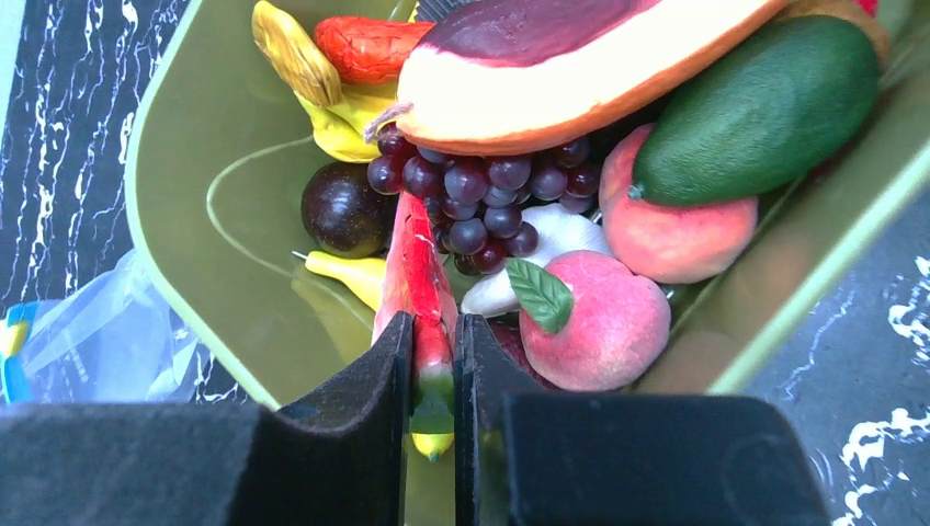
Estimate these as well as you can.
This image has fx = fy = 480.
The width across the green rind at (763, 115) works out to 0.053 m.
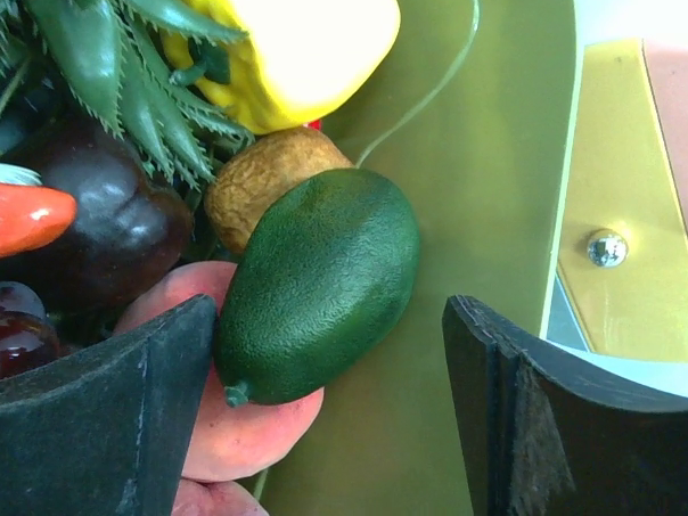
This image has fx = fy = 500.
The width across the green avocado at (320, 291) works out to 0.052 m.
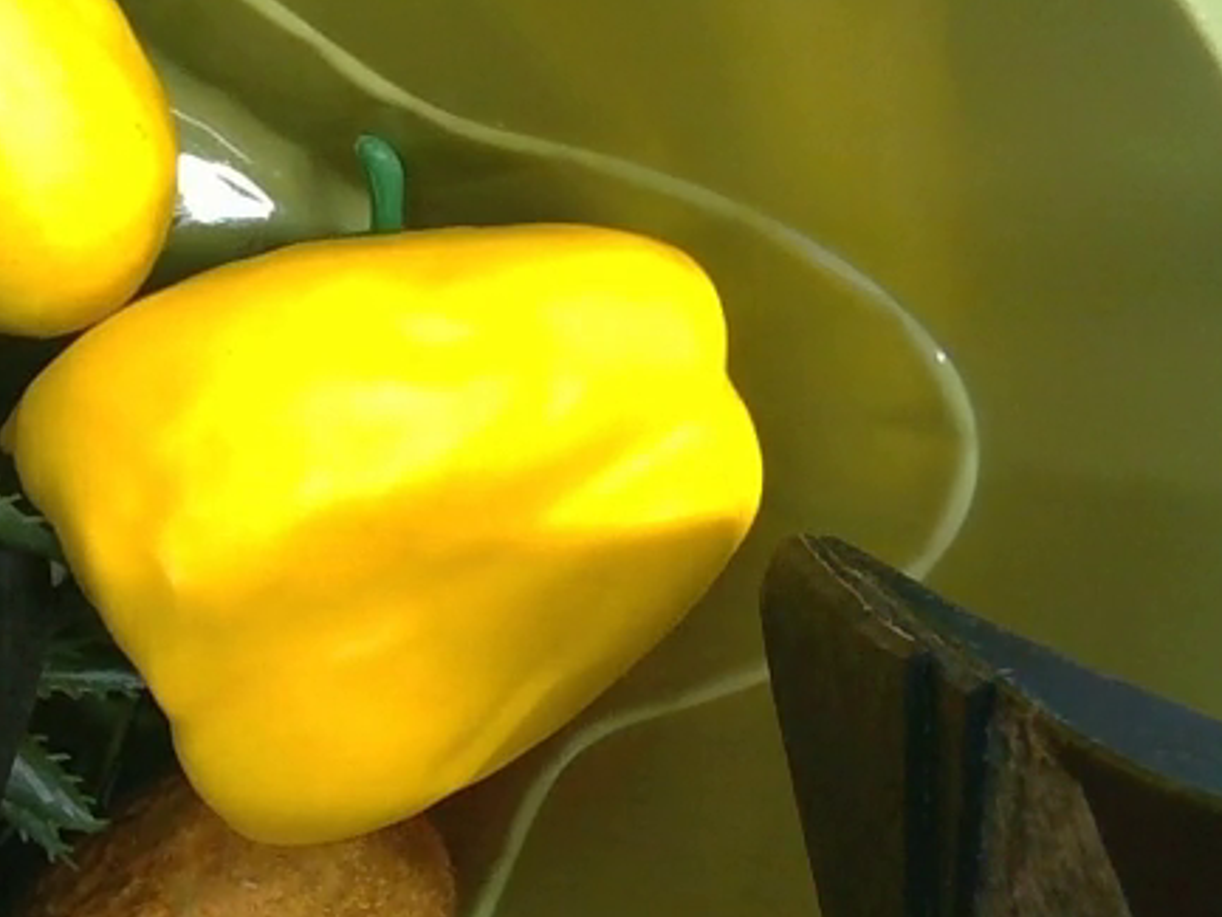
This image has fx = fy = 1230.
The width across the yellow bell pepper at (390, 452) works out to 0.081 m.
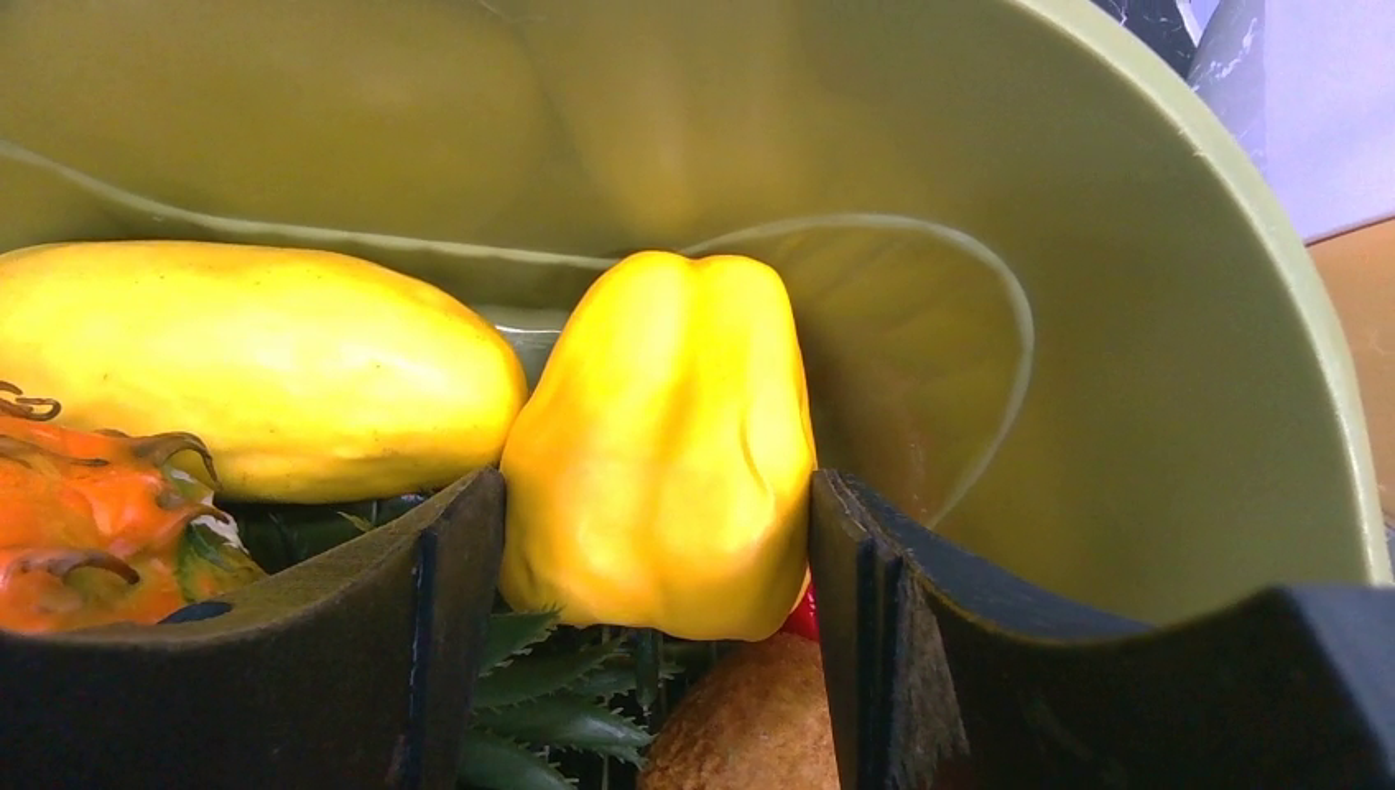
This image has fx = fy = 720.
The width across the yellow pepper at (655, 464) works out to 0.062 m.
